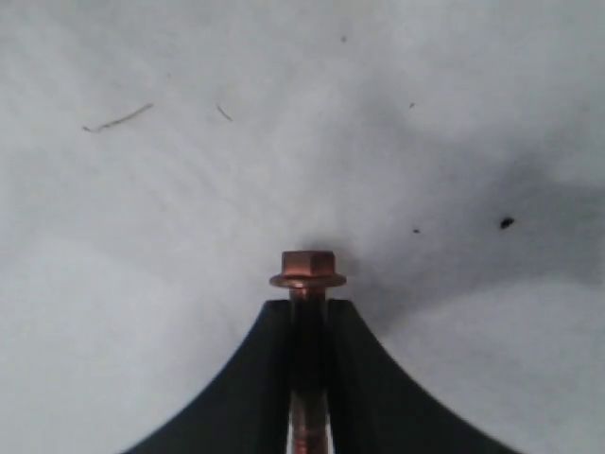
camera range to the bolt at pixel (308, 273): 117 mm
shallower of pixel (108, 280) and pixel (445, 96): Pixel (445, 96)
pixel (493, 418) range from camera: 146 mm
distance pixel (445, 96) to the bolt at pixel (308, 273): 62 mm
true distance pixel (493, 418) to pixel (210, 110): 128 mm
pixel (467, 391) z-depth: 145 mm
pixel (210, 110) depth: 138 mm
